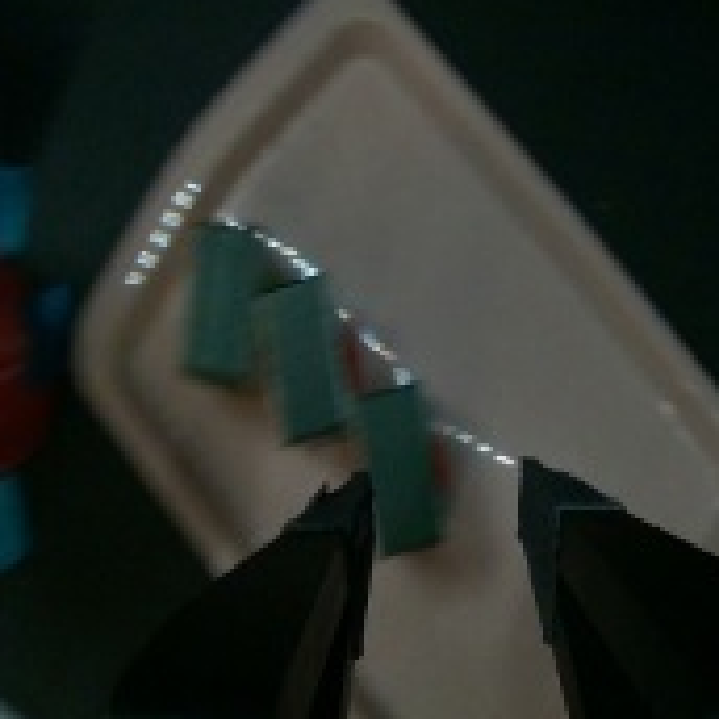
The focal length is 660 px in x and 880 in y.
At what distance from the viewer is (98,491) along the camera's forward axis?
0.231 metres

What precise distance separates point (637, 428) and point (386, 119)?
0.119 m

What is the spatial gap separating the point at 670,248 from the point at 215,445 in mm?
167

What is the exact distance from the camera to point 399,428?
0.188 metres

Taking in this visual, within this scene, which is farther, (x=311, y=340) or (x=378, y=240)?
(x=378, y=240)

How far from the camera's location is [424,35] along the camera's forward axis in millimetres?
241

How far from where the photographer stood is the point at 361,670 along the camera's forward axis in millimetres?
216

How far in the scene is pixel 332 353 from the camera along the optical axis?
0.191 meters

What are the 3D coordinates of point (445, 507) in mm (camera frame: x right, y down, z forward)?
(29, 38, 220)

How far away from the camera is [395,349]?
0.227 meters

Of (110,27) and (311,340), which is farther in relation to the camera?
(110,27)

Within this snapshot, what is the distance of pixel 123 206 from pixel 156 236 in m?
0.022

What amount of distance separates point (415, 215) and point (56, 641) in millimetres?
166

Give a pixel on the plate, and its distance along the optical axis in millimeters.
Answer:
(578, 303), 223 millimeters

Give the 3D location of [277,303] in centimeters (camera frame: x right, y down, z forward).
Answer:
(-2.3, -1.2, 19.4)

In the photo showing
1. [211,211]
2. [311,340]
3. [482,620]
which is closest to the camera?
[311,340]

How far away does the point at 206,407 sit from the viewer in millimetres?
230

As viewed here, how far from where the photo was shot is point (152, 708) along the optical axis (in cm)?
7.2
